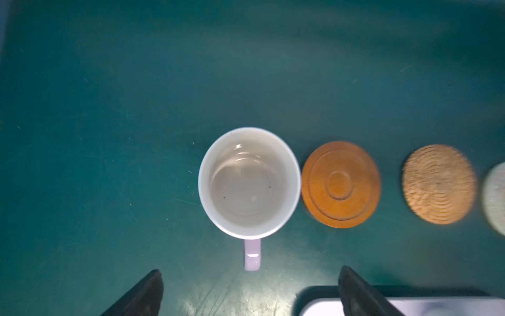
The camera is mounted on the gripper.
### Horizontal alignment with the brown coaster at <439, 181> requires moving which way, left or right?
right

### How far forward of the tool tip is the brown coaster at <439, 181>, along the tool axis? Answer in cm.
15.7

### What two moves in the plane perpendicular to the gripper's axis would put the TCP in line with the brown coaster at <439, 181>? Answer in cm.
right 27.5; down 3.3

